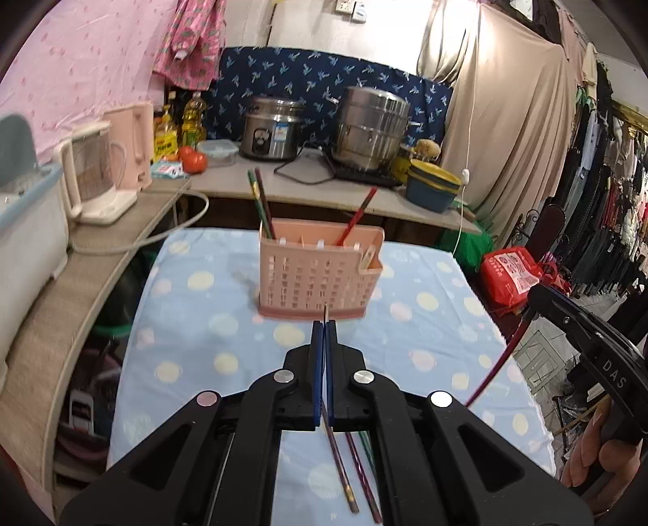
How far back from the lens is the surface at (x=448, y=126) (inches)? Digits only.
39.1
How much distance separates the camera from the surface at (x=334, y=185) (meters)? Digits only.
0.851
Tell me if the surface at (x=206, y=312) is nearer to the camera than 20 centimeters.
nope
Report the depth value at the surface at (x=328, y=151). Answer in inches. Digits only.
40.5
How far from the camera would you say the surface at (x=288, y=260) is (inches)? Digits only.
12.9
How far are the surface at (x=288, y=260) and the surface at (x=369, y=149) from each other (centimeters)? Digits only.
69.0
